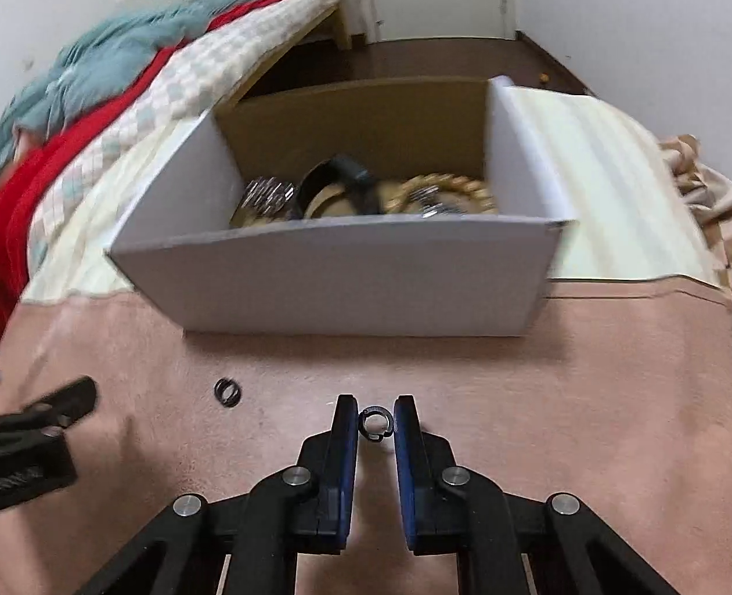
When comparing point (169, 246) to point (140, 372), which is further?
point (140, 372)

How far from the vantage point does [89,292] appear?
21.9cm

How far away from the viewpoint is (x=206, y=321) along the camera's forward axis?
166 mm

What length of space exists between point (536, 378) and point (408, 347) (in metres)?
0.06

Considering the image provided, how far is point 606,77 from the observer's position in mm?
909

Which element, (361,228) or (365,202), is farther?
(365,202)

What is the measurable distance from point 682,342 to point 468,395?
12.2 cm

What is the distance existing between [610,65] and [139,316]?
4.835 feet

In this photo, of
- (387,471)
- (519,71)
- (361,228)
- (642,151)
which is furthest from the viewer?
(519,71)

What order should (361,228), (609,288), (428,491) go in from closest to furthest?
(428,491)
(361,228)
(609,288)

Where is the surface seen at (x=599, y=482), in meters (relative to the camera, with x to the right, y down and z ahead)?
(0.093, 0.073, 0.107)

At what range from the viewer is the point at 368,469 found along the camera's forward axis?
129 millimetres

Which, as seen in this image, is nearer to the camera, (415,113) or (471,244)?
(471,244)

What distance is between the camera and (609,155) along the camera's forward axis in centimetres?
21.4

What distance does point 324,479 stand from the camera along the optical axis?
73mm

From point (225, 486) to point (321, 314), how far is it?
0.09 metres

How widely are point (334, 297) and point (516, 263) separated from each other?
0.224 ft

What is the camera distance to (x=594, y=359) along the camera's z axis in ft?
0.45

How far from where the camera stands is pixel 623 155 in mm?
211

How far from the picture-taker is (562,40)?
115.5 cm

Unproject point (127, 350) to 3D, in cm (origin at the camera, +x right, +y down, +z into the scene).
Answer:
(-14.5, 3.0, 18.1)

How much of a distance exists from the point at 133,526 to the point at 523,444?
185 millimetres

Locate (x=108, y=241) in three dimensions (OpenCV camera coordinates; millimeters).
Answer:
(-114, -26, 128)
